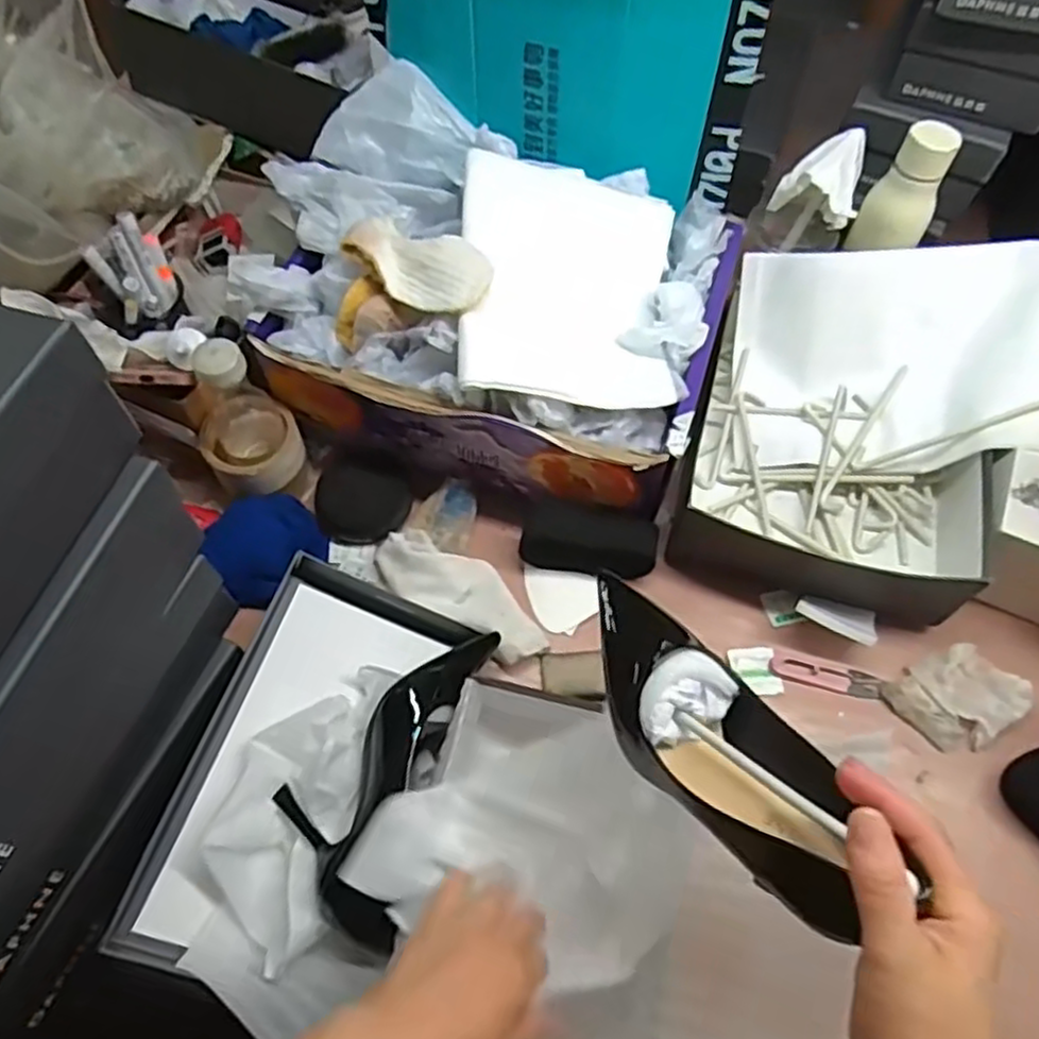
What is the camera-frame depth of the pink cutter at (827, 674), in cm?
67.7
